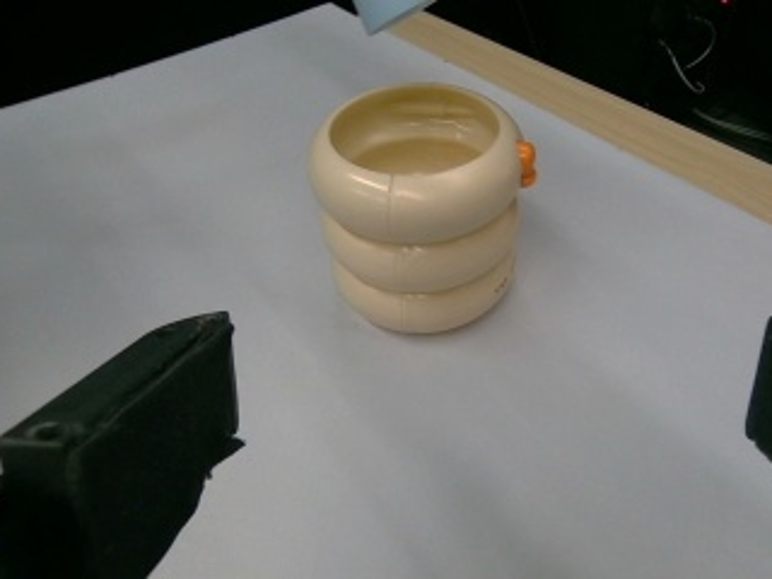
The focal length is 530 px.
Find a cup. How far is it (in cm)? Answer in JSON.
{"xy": [418, 223], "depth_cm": 22.1}
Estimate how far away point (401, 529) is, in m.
0.217
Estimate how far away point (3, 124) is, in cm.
45.1
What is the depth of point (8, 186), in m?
0.388
